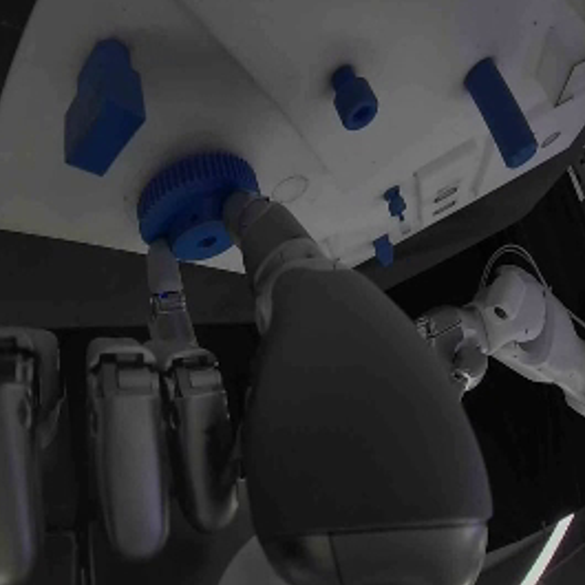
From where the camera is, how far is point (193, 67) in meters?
0.082

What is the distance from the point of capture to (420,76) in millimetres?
105

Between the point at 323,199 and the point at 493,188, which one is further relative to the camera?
the point at 493,188

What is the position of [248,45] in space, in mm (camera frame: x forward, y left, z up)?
(72, 10, 56)

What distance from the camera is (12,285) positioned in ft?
0.443

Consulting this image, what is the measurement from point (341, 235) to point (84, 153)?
23.6 centimetres

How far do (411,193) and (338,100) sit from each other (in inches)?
7.17

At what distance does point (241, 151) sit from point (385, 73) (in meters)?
0.066

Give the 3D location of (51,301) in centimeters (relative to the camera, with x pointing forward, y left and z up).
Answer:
(17.5, 18.0, -0.4)

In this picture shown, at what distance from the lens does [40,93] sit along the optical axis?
6.1cm

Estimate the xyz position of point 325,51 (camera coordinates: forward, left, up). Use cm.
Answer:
(8.4, -1.3, 6.1)

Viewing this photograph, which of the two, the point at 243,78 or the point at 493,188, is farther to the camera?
the point at 493,188

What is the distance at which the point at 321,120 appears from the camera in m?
0.110

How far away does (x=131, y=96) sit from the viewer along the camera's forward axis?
0.195 ft

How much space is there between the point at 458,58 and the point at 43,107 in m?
0.153

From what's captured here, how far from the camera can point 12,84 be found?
53 mm

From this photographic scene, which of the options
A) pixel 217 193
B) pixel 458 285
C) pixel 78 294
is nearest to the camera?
pixel 217 193

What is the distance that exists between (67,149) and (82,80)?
0.056 feet

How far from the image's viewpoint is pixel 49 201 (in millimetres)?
97

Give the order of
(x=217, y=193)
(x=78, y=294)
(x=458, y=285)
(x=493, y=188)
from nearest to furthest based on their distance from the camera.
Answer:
(x=217, y=193)
(x=78, y=294)
(x=493, y=188)
(x=458, y=285)

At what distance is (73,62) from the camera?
0.197 feet

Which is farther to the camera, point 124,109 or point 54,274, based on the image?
point 54,274

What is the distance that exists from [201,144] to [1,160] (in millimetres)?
79
